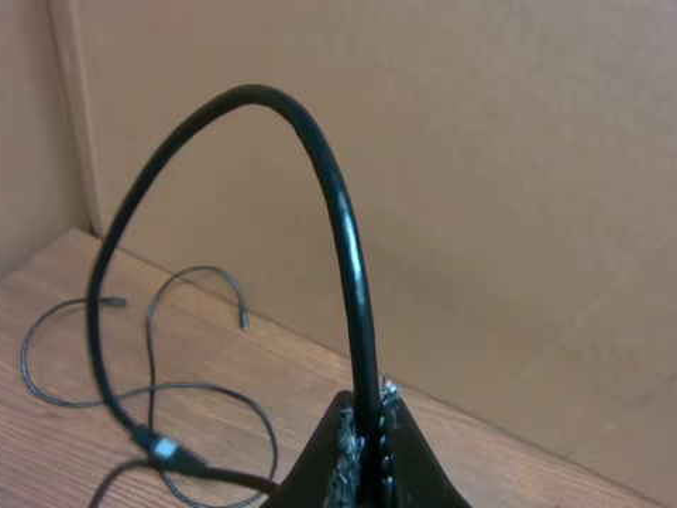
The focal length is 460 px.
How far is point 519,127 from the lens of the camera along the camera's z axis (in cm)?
41.5

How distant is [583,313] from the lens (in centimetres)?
51.2

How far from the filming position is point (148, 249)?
76.3 cm

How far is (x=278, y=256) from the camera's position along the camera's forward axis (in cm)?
65.2

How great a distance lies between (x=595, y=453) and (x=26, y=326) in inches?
32.83

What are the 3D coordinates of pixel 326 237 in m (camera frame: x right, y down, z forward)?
(-0.014, -0.021, 0.596)

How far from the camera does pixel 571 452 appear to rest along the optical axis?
66.4 cm

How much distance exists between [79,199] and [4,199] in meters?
0.129

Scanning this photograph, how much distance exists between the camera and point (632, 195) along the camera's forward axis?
0.410 metres

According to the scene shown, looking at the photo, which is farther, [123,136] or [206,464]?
[123,136]

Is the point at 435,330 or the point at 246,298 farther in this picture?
the point at 246,298

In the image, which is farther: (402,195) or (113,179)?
(113,179)

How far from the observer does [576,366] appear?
562 millimetres

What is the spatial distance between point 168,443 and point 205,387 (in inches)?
3.37

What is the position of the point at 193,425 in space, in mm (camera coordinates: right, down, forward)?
(-188, 225, 614)

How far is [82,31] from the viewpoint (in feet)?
1.815

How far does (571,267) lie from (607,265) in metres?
0.035
